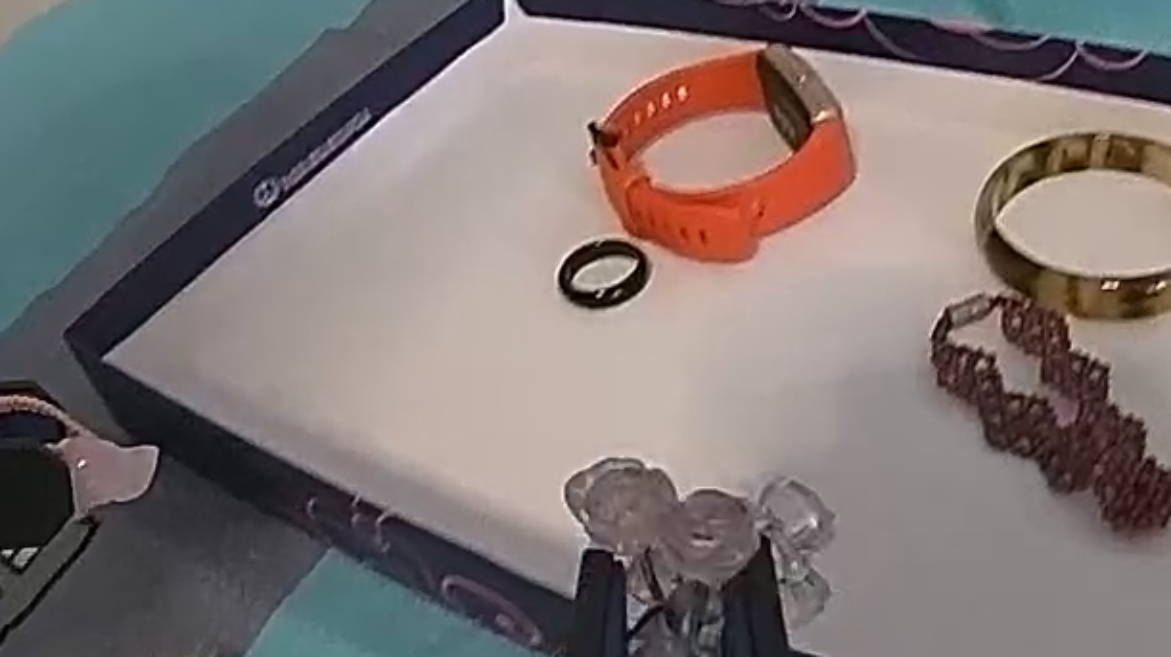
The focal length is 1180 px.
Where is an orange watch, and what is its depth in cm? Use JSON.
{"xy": [777, 81], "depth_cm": 30.5}
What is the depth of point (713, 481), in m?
0.232
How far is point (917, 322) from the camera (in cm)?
25.4
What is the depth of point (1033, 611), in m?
0.194
